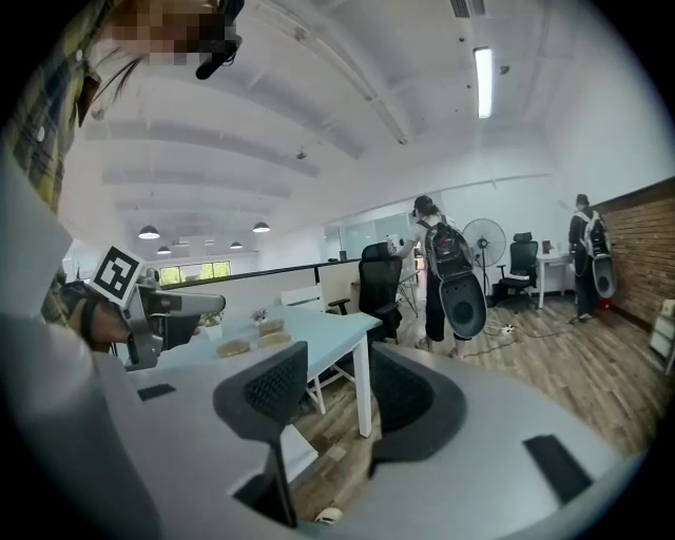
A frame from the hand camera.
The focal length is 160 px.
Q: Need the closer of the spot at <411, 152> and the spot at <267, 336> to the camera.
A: The spot at <267, 336>
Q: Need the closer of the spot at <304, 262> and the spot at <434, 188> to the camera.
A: The spot at <434, 188>
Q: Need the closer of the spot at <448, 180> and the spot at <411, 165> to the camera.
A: The spot at <448, 180>
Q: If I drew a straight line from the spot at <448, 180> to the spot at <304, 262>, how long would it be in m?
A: 4.51 m
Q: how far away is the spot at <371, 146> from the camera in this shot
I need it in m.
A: 3.03 m
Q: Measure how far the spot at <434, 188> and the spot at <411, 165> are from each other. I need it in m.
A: 0.69 m
